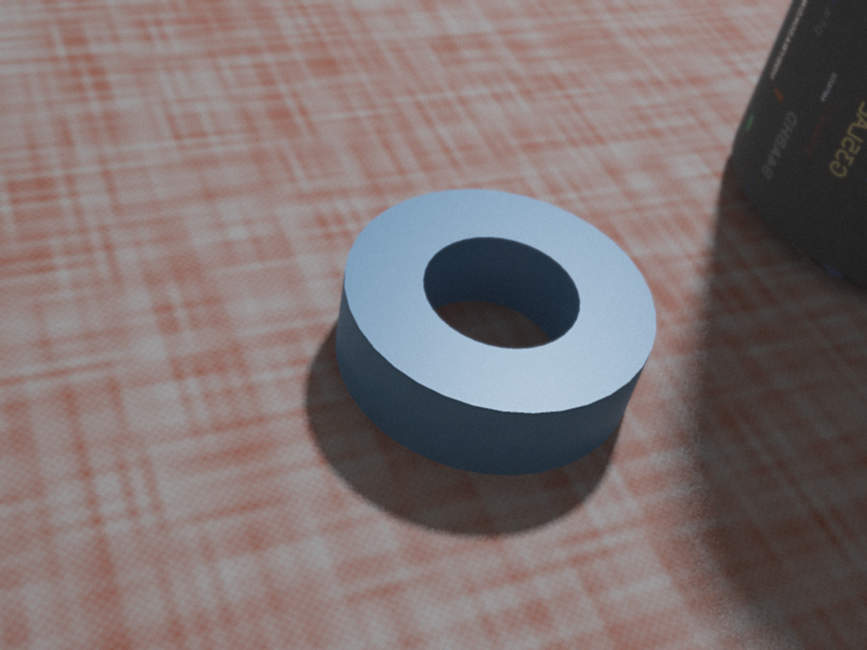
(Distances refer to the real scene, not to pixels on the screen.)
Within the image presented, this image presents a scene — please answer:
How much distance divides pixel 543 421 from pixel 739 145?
0.390 feet

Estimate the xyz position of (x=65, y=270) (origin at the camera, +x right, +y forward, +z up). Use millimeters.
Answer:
(-77, 234, 11)

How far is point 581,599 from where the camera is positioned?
0.649 feet

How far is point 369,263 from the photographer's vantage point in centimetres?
22.2

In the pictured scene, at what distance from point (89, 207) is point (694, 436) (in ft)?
0.462

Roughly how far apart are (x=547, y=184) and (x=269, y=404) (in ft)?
0.333

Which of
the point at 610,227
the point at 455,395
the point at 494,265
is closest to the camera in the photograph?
the point at 455,395

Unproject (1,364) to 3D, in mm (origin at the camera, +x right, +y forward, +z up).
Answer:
(-83, 214, -8)

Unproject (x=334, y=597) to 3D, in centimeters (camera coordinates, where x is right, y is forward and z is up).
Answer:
(-1.7, 19.1, -4.7)

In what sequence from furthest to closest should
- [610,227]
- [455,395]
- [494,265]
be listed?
[610,227] > [494,265] > [455,395]

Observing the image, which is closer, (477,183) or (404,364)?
(404,364)

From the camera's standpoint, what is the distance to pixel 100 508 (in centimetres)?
19.6

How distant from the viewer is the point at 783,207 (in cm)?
26.8

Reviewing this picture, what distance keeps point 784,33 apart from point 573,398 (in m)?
0.118

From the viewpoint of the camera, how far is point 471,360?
0.208 meters

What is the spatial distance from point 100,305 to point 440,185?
3.49 inches

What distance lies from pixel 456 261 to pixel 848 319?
3.83 inches

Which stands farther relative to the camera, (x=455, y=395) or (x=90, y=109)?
(x=90, y=109)

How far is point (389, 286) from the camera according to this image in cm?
21.8

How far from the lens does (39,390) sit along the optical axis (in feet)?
0.694

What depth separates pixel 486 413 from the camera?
201 millimetres

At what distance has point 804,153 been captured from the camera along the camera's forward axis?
0.258m
